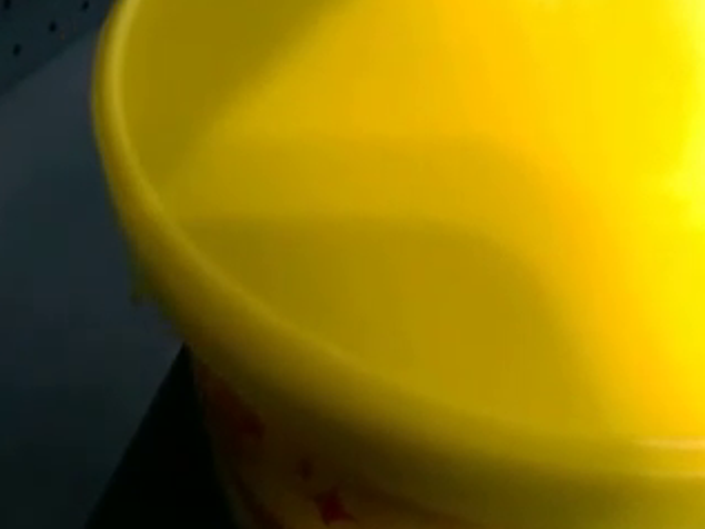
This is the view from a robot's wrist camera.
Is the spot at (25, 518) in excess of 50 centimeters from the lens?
no
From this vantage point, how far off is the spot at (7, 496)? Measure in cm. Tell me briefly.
The spot at (7, 496) sits 23.1 centimeters from the camera.
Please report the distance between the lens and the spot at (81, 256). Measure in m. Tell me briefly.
The z-distance from the camera to the spot at (81, 256) is 0.292 meters.
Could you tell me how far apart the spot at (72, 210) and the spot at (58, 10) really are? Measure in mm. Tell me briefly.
As the crow flies, the spot at (72, 210) to the spot at (58, 10) is 119 millimeters.
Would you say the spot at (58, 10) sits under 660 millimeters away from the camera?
yes
